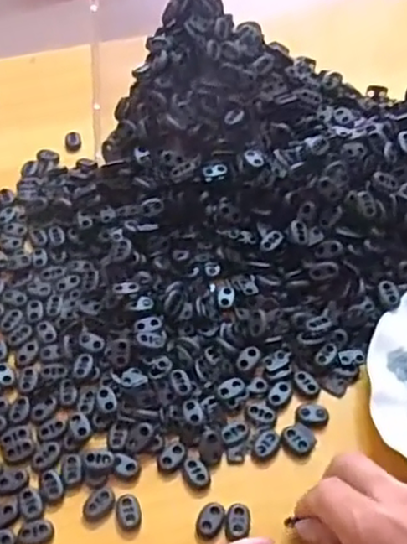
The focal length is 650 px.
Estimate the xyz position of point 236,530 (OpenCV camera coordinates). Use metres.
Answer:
(0.020, 0.155, 0.395)

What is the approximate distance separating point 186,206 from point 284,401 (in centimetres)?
16.9

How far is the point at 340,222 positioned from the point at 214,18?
0.22m

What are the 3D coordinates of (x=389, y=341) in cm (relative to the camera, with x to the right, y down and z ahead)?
(12.8, 4.8, 45.6)

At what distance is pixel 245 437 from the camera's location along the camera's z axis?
1.411 feet

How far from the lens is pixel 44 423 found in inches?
17.01

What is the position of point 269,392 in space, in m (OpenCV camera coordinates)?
(0.045, 0.082, 0.449)

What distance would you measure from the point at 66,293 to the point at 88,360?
0.07 metres

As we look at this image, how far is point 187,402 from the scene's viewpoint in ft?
1.43

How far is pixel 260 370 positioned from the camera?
1.499ft

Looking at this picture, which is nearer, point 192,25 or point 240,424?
point 240,424

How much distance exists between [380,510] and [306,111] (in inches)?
13.14

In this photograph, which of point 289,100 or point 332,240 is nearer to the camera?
point 332,240

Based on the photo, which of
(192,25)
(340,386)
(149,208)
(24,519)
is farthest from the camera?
(192,25)

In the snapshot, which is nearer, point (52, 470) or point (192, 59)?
point (52, 470)

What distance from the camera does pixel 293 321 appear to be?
1.542 ft

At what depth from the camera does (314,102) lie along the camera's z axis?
0.55m

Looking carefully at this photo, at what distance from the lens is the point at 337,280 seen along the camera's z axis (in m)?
0.48

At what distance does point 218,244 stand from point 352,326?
119mm

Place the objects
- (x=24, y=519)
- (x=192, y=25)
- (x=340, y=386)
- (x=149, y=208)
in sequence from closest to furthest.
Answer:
(x=24, y=519) < (x=340, y=386) < (x=149, y=208) < (x=192, y=25)

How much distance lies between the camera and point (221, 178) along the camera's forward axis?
51.8 centimetres

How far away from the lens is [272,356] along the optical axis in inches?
18.13

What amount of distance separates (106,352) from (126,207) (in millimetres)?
119
